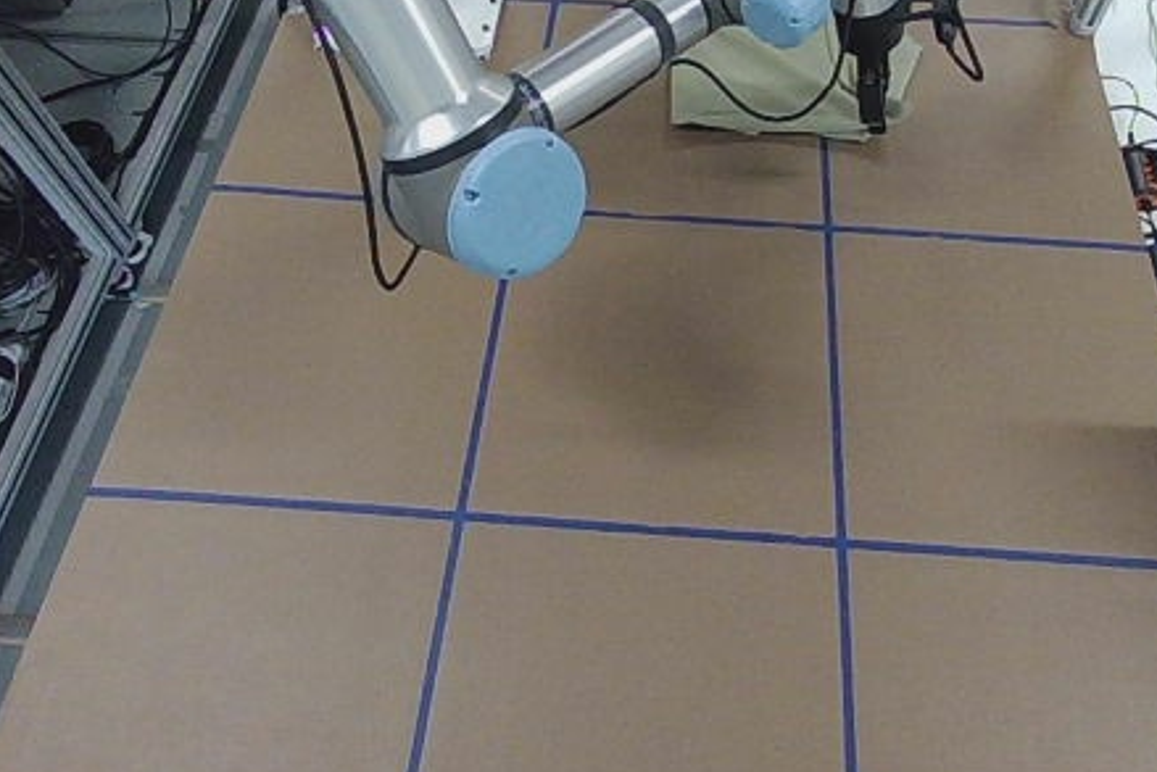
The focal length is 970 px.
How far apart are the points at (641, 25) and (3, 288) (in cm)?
165.4
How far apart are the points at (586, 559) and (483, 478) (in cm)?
14.3
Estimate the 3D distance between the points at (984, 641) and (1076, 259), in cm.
49.3
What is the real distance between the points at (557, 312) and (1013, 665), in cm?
60.4
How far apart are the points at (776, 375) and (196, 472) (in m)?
0.644
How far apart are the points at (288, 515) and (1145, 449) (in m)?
0.921
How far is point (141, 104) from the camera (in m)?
2.310
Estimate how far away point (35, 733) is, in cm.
90.1
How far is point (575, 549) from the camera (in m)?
1.002
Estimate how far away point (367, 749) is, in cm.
89.3
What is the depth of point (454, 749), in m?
0.894
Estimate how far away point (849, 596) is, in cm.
97.2
